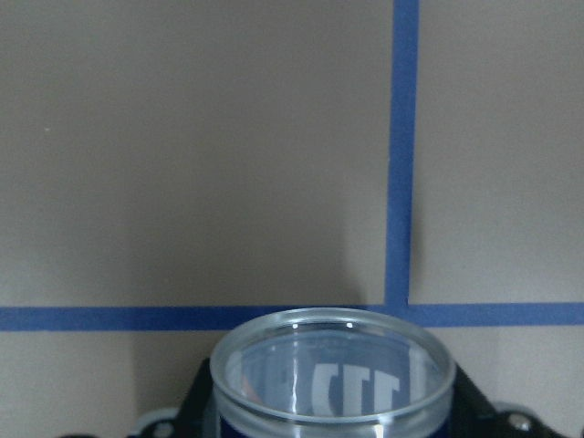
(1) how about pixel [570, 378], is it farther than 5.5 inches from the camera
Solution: yep
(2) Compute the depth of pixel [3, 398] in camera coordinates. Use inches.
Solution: 6.7 inches
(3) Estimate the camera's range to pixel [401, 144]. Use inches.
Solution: 6.6 inches
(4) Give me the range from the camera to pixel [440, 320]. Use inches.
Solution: 7.0 inches
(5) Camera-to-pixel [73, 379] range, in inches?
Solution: 6.7 inches
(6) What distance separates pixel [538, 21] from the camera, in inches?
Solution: 6.6 inches
